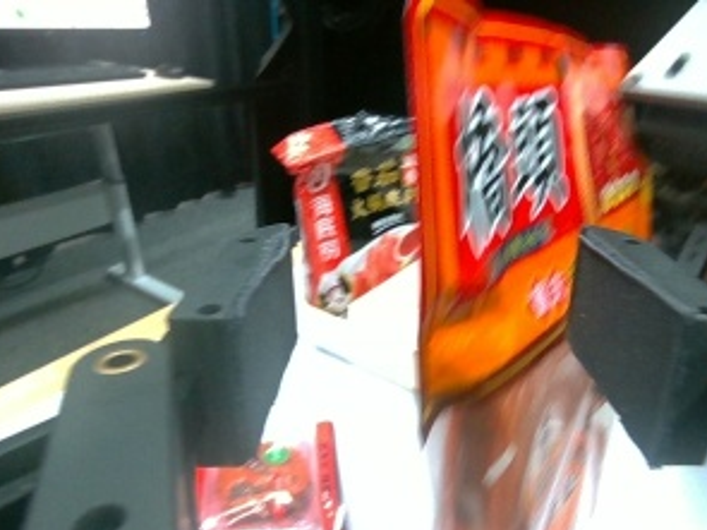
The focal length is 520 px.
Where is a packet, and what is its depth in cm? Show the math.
Position in the image: (348, 157)
Endpoints: (338, 120), (375, 286)
Size in the image = sqrt((375 - 338)^2 + (286 - 120)^2) = 170 px
True size: about 15.5 cm
Distance from the camera = focal length * true size / size in the image = 520 * 15.5 / 170 = 47.4 cm
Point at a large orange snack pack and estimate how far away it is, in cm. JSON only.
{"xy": [535, 173], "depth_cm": 14.0}
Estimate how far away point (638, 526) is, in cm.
34.4
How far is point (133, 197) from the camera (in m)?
2.297
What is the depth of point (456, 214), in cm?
11.0
